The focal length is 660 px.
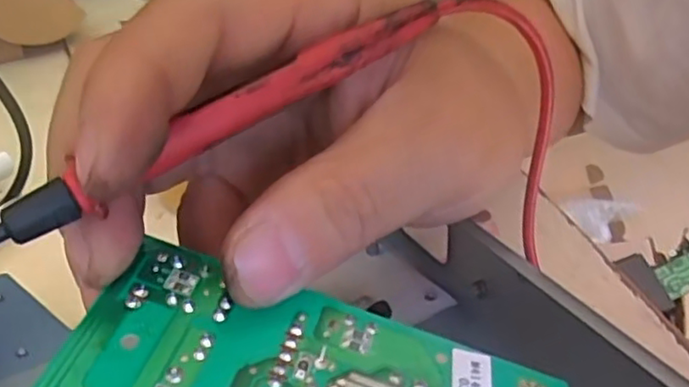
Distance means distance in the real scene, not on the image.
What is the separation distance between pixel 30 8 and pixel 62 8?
2.5 centimetres

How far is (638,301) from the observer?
241 millimetres

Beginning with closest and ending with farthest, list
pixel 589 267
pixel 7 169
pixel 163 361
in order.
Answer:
pixel 163 361 < pixel 589 267 < pixel 7 169

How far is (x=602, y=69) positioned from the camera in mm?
330

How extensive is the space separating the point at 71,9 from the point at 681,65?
41.9 cm

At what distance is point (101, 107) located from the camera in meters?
0.108

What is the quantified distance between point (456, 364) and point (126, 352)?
6.5cm

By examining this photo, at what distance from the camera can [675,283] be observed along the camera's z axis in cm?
98.3

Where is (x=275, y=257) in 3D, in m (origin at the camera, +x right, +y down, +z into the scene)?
(-0.014, 0.013, 0.129)

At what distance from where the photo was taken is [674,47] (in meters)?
0.289

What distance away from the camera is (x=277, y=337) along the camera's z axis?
0.427 ft

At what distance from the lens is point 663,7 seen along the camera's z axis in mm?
284

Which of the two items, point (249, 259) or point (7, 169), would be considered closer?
point (249, 259)

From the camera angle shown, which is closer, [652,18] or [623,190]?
[652,18]

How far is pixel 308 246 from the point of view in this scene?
0.132 m

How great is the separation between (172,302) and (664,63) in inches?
9.99

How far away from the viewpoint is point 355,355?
13.0 cm

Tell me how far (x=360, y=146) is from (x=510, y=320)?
0.112m

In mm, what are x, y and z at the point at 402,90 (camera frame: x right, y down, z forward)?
(13, -23, 149)

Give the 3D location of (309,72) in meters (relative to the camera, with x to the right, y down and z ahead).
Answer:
(-0.007, -0.025, 0.136)

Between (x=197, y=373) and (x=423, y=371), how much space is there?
0.145 feet

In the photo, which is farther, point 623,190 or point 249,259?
point 623,190

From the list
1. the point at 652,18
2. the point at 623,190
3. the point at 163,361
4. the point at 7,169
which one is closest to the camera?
the point at 163,361
